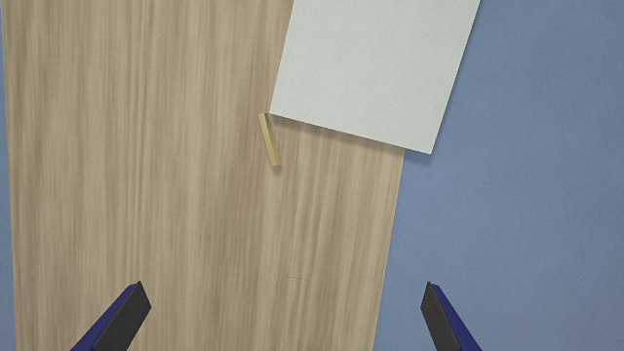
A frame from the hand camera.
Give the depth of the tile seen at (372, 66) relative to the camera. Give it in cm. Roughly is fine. 15 cm
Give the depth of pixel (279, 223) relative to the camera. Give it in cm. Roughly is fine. 18 cm
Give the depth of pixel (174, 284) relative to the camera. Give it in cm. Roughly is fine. 19 cm
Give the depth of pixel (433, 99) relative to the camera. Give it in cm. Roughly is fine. 15 cm
